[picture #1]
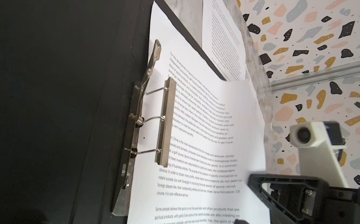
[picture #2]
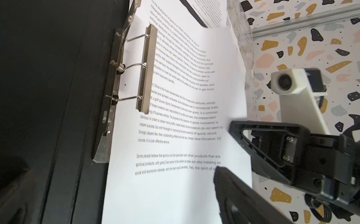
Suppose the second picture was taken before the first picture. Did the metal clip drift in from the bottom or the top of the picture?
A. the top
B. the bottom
A
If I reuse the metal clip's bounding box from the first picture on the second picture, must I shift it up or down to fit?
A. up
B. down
A
